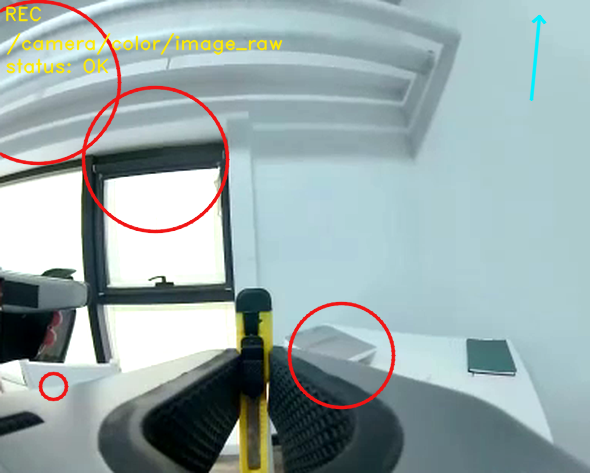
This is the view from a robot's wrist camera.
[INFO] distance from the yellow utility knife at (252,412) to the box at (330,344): 0.680 metres
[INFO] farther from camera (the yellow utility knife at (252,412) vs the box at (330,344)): the box
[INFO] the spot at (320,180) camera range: 1.140 metres
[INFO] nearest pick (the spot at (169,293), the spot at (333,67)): the spot at (333,67)
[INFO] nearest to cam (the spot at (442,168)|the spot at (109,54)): the spot at (109,54)
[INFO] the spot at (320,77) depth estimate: 1.103 metres
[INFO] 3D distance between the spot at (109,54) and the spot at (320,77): 1.032 metres
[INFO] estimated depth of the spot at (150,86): 0.926 metres
